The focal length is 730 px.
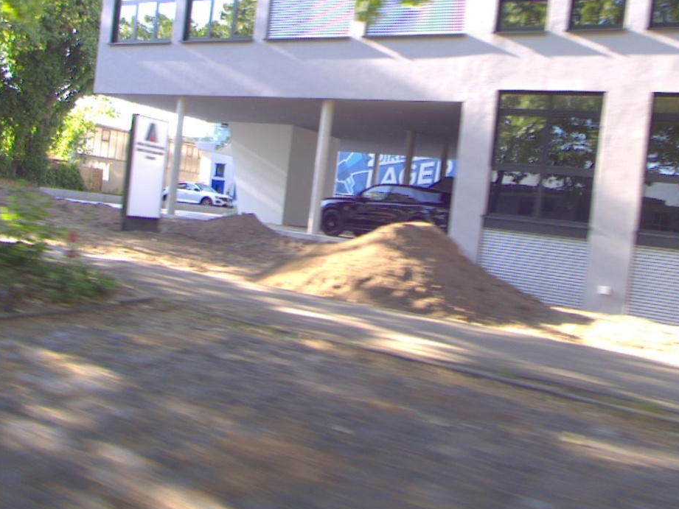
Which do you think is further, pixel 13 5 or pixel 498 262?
pixel 498 262

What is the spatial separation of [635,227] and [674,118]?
8.14 feet

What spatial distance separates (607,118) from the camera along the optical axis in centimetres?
1650

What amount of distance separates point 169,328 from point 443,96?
43.1 feet

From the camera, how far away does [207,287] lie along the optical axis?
31.9 feet

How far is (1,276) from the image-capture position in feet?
24.1

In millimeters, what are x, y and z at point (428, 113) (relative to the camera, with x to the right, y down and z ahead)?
(2535, -3871, 20551)

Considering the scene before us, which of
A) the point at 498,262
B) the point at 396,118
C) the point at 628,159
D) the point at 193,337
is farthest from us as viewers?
the point at 396,118

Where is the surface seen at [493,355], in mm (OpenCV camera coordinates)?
(1495, 938, 7076)

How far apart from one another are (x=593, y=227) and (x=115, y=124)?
177ft

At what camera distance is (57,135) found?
59199 millimetres

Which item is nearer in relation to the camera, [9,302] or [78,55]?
[9,302]

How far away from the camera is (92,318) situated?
724cm

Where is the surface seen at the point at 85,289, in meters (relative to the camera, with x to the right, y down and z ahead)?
(-2.70, 0.36, 7.77)

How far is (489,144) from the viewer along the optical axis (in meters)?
18.0

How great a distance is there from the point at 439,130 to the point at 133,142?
10252 mm

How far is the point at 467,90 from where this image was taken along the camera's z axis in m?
18.3

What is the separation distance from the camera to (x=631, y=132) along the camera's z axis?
1628cm

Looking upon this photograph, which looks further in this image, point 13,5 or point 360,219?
point 360,219

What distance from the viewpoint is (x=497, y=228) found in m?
17.8

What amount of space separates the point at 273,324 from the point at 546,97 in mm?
12482

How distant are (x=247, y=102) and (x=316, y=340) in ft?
55.5

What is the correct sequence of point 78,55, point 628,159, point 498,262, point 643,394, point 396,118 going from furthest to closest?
point 78,55
point 396,118
point 498,262
point 628,159
point 643,394
